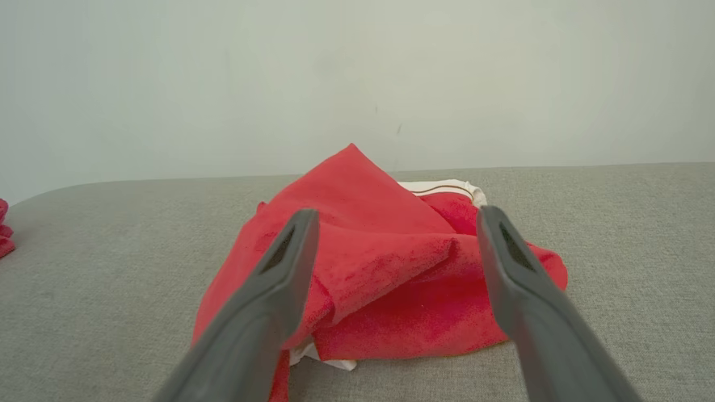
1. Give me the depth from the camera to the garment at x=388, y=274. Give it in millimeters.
186mm
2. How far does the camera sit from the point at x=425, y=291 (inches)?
8.5in
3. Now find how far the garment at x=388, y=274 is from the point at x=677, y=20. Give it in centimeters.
55.4cm
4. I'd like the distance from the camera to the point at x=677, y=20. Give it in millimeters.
456mm
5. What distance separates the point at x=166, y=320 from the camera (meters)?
0.293m
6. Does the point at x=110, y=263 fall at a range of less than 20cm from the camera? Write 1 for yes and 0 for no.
0
